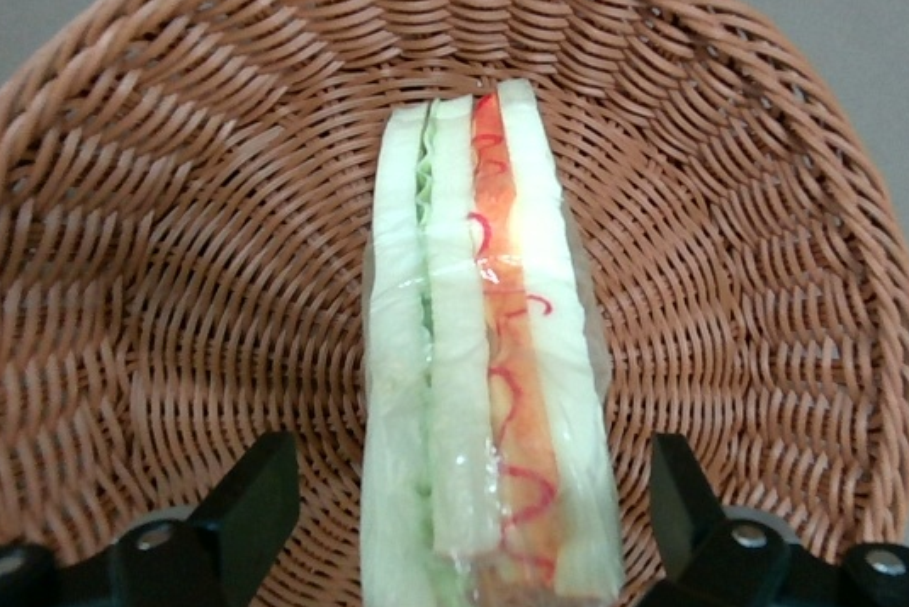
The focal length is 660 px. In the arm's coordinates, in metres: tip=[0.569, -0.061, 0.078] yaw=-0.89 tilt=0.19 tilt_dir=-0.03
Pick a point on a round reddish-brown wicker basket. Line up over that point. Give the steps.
Round reddish-brown wicker basket: pixel (182, 196)
Spot straight below the gripper: (479, 451)
Offset right in the picture: about -0.094 m
Offset up in the picture: about 0.068 m
Picture right, in the arm's axes = (cos(yaw), sin(yaw)) = (cos(-0.89), sin(-0.89)) = (0.629, -0.777)
Picture up, in the arm's axes = (-sin(yaw), cos(yaw)) = (0.777, 0.629)
Move = offset right * picture right + offset up * picture up = -0.094 * (0.629, -0.777) + 0.068 * (0.777, 0.629) = (-0.006, 0.116) m
Target = tip + move = (0.569, -0.061) + (-0.006, 0.116) = (0.563, 0.055) m
Distance to move = sqrt((-0.006)^2 + 0.116^2) = 0.116 m
Lined up to begin with (within 0.02 m)? 0.116 >= 0.02, so no
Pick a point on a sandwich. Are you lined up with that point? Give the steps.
Sandwich: pixel (485, 366)
Spot straight below the gripper: (479, 451)
Offset right in the picture: about 0.000 m
Offset up in the picture: about 0.027 m
Picture right, in the arm's axes = (cos(yaw), sin(yaw)) = (cos(-0.89), sin(-0.89)) = (0.629, -0.777)
Picture up, in the arm's axes = (-sin(yaw), cos(yaw)) = (0.777, 0.629)
Move = offset right * picture right + offset up * picture up = 0.000 * (0.629, -0.777) + 0.027 * (0.777, 0.629) = (0.021, 0.017) m
Target = tip + move = (0.569, -0.061) + (0.021, 0.017) = (0.590, -0.044) m
Distance to move = sqrt(0.021^2 + 0.017^2) = 0.027 m
Lined up (within 0.02 m)? 0.027 >= 0.02, so no
